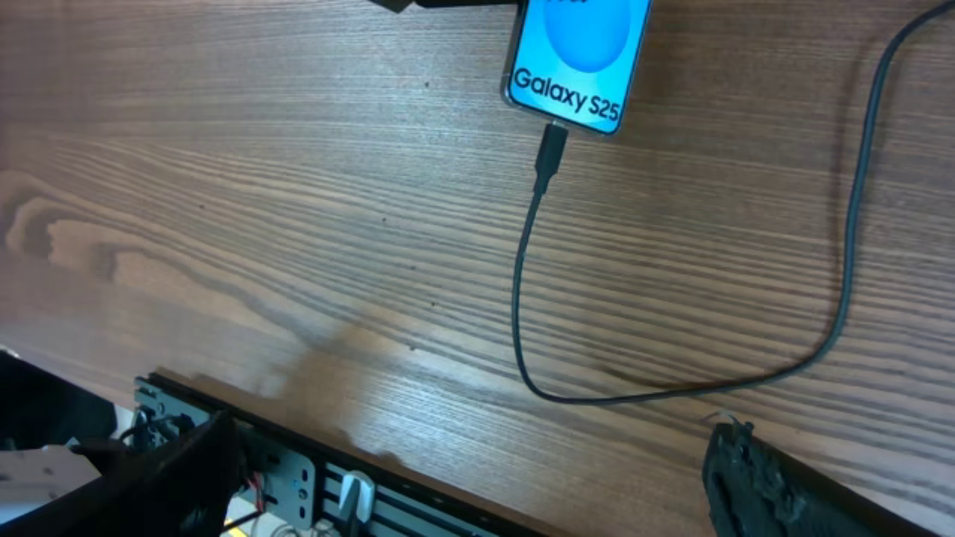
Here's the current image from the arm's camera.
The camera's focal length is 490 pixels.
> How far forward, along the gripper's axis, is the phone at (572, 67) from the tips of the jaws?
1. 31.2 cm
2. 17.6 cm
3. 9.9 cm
2
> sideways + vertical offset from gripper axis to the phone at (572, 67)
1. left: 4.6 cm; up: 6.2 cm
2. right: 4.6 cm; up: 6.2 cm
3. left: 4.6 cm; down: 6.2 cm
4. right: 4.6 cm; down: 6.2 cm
2
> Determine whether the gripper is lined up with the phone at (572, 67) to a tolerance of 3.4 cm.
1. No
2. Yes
1
